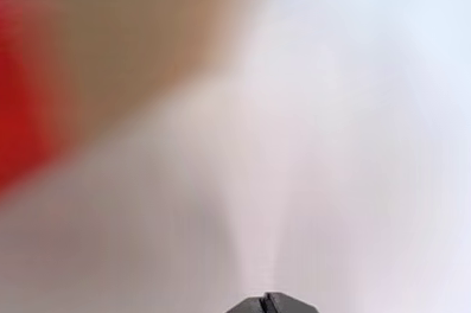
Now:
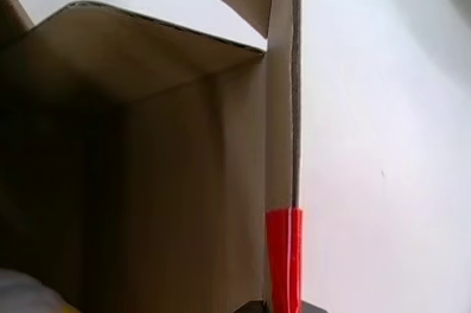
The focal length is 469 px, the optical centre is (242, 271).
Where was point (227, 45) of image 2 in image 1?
out of view
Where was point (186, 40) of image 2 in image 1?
out of view
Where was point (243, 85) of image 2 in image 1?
out of view
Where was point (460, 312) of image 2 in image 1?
out of view
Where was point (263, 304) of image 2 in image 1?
on the gripper
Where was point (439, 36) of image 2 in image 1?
out of view
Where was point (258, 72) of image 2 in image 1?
out of view
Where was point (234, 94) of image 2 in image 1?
out of view
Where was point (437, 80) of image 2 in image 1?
out of view
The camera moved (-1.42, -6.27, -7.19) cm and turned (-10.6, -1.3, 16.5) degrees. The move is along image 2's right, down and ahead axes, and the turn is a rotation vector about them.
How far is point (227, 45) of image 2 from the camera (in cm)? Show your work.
Same point in image 1: out of view, so can't triangulate
Estimated depth ~ 10.1 cm
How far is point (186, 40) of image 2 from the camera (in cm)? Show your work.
Same point in image 1: out of view, so can't triangulate
Estimated depth ~ 10.0 cm
